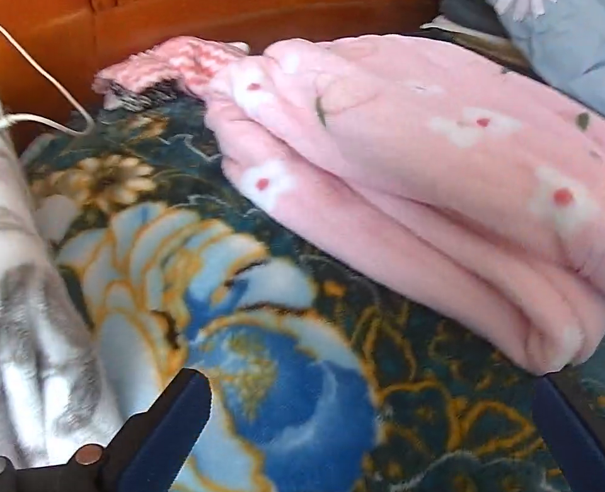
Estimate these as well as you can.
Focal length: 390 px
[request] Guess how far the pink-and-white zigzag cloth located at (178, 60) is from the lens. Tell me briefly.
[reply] Somewhere near 35.1 centimetres.
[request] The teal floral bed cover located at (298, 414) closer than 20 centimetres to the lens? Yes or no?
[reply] Yes.
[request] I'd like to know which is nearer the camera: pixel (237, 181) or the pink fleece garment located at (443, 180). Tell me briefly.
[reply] Looks like the pink fleece garment located at (443, 180).
